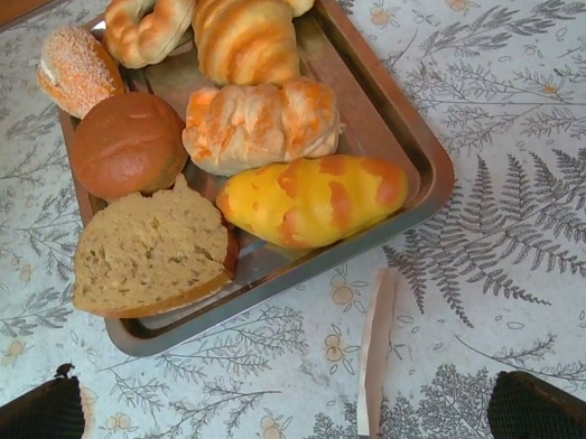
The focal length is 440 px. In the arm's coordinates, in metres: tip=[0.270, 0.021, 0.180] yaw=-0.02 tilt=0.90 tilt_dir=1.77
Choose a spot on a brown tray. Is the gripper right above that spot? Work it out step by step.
Brown tray: pixel (428, 169)
Where the gripper would land: (363, 418)
Offset right in the picture ≈ 0.053 m
Offset up in the picture ≈ 0.149 m
Picture right, in the arm's axes = (cos(yaw), sin(yaw)) = (cos(-0.02), sin(-0.02)) = (1.000, -0.020)
Picture up, in the arm's axes = (-sin(yaw), cos(yaw)) = (0.020, 1.000)
Move = offset right · picture right + offset up · picture up = 0.053 · (1.000, -0.020) + 0.149 · (0.020, 1.000) = (0.056, 0.148) m
Goal = tip + move = (0.270, 0.021) + (0.056, 0.148) = (0.326, 0.169) m
Distance to move = √(0.056² + 0.148²) = 0.158 m
Lined up (within 0.02 m)? 0.158 ≥ 0.02, so no
